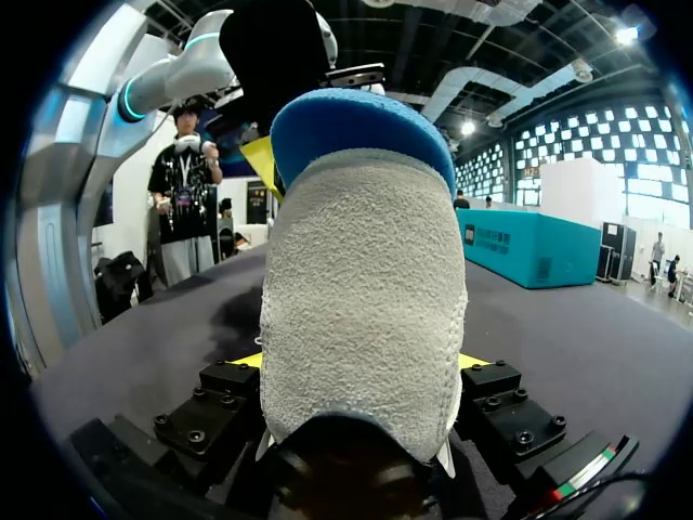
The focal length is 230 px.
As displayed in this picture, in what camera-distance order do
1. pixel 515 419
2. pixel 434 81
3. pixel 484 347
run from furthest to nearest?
pixel 434 81, pixel 484 347, pixel 515 419

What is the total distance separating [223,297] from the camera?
0.912ft

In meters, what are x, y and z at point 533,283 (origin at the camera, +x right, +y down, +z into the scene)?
(0.319, 0.031, 0.334)

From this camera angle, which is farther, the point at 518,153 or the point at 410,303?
the point at 518,153

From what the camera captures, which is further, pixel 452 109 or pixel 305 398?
pixel 452 109

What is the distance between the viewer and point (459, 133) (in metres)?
5.739

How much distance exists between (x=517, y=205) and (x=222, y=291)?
22.508 ft

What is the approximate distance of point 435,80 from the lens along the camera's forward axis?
3.903 metres

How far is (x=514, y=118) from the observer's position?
4428 millimetres

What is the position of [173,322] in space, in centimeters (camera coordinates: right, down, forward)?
(-21.4, 6.4, 18.9)

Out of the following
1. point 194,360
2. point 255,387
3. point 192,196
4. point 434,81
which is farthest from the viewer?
point 434,81

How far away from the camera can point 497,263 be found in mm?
440

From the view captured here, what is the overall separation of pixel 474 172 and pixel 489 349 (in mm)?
7736

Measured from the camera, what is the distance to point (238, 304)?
0.258m

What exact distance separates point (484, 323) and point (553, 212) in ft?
18.848

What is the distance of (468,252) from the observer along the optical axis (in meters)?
0.576

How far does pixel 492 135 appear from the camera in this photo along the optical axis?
5.304m

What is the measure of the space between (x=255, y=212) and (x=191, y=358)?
4.735m

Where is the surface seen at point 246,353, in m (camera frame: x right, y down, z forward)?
(-0.096, 0.073, 0.164)

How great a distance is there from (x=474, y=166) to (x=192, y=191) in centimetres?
757.8

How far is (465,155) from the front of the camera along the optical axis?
6543 mm

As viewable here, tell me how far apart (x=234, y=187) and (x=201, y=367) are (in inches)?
188.28
